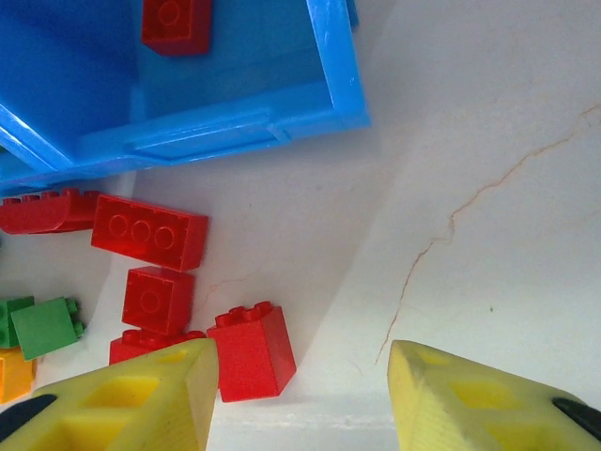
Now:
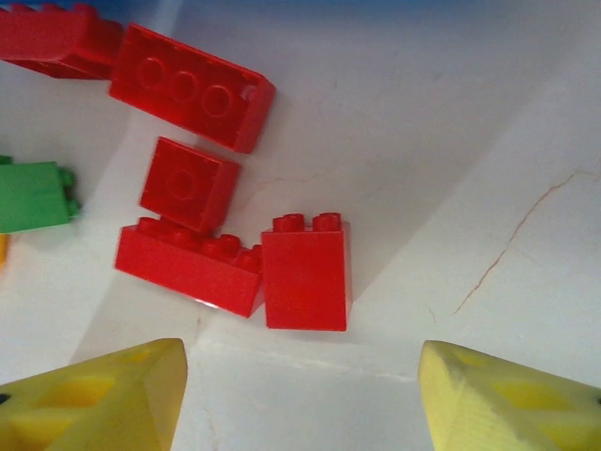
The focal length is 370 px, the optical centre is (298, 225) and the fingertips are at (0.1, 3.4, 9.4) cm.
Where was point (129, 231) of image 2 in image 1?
[116, 344]
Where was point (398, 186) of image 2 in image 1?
[310, 272]
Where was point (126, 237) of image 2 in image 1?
[114, 348]
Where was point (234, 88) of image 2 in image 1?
[174, 227]
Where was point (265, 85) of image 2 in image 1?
[196, 220]
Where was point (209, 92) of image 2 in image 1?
[158, 232]
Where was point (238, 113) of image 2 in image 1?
[179, 244]
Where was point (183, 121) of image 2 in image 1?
[144, 255]
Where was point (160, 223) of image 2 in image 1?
[138, 333]
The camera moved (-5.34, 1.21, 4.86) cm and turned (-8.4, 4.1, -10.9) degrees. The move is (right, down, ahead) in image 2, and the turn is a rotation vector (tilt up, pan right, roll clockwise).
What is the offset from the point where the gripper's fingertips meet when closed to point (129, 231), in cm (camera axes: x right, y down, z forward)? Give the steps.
Same point in image 1: (116, 344)
Lens distortion: small
Without the rotation = (116, 344) rotated by (8.4, -4.1, 10.9) degrees = (73, 251)
Shift in x = 73 - 129 = -56 px
Pixels from centre = 73 - 298 = -225 px
Depth = (focal length * move right - pixels from centre * move ahead) / shift = (370 * (-5.34) - (-225) * 4.86) / (-56) = (-1975.8 - (-1093.5)) / (-56) = -882.3 / (-56) = 15.8 cm
Right of the camera = (x - centre x) * depth / focal length = (129 - 298) * 15.8 / 370 = -7.2 cm
Down from the camera = (y - centre y) * depth / focal length = (231 - 225) * 15.8 / 370 = 0.3 cm
Offset = (right, down, depth) - fingertips = (-7.2, 0.3, 15.8) - (0.1, 3.4, 9.4) = (-7.3, -3.1, 6.4) cm
Between the fingers? no
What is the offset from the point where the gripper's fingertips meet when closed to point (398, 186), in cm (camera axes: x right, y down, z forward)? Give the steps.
Same point in image 1: (310, 272)
Lens distortion: small
Without the rotation = (310, 272) rotated by (8.4, -4.1, 10.9) degrees = (280, 217)
Shift in x = 280 - 398 = -118 px
Pixels from centre = 280 - 298 = -18 px
Depth = (focal length * move right - pixels from centre * move ahead) / shift = (370 * (-5.34) - (-18) * 4.86) / (-118) = (-1975.8 - (-87.48)) / (-118) = -1888.32 / (-118) = 16.0 cm
Right of the camera = (x - centre x) * depth / focal length = (398 - 298) * 16.0 / 370 = 4.3 cm
Down from the camera = (y - centre y) * depth / focal length = (186 - 225) * 16.0 / 370 = -1.7 cm
Offset = (right, down, depth) - fingertips = (4.3, -1.7, 16.0) - (0.1, 3.4, 9.4) = (4.2, -5.1, 6.6) cm
Between the fingers? no
